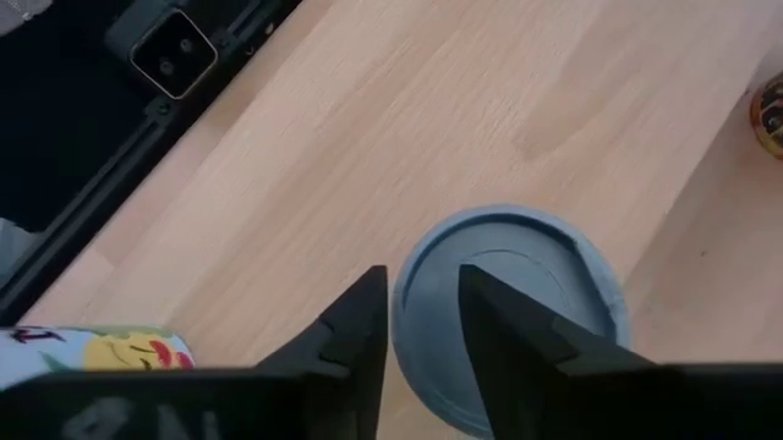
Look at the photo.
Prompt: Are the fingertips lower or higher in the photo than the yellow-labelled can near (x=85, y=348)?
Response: Higher

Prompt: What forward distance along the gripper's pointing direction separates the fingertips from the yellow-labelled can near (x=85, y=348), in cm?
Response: 1.3cm

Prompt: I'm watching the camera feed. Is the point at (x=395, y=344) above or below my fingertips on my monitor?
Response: Below

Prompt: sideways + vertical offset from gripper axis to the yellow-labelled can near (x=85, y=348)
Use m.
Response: Left: 0.114m and down: 0.032m

